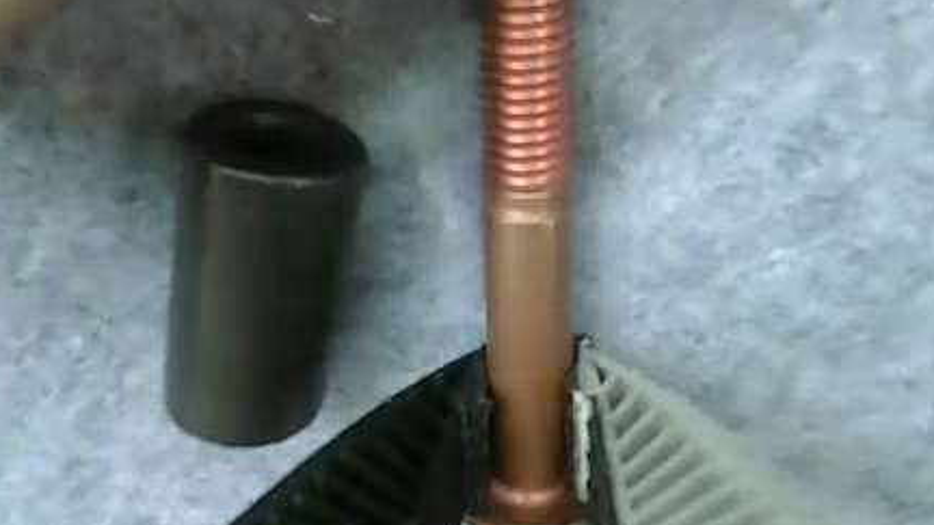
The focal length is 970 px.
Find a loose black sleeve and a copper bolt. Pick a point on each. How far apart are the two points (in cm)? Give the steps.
Loose black sleeve: pixel (262, 273), depth ≈ 9.7 cm
Copper bolt: pixel (524, 143), depth ≈ 10.1 cm
Offset in the image plane ≈ 2.9 cm
Depth offset = 10.1 - 9.7 = 0.4 cm
Total distance = √(offset in the image plane² + depth offset²) = √(2.9² + 0.4²) = 2.9 cm
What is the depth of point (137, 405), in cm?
12.4
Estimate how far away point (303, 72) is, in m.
0.103
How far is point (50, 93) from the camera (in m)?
0.103
